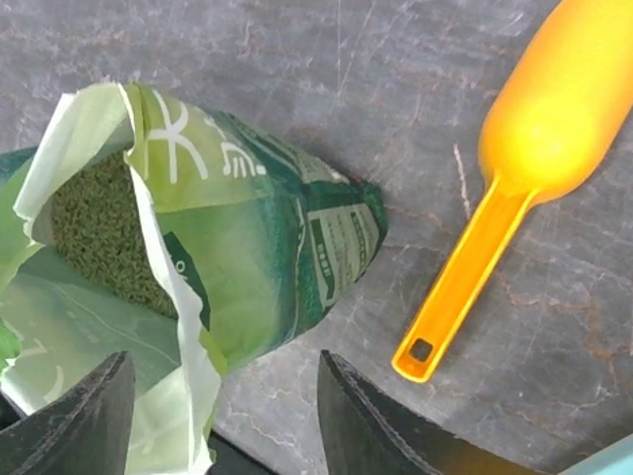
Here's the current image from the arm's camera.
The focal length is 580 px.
Query: Rotate the picture 90 degrees clockwise: which edge, top or bottom, is the handle now closer to?
Result: bottom
Query: If the gripper swept sideways toward the handle, which of its sides, left or right, would the gripper reach first, as seen from the camera?
Result: left
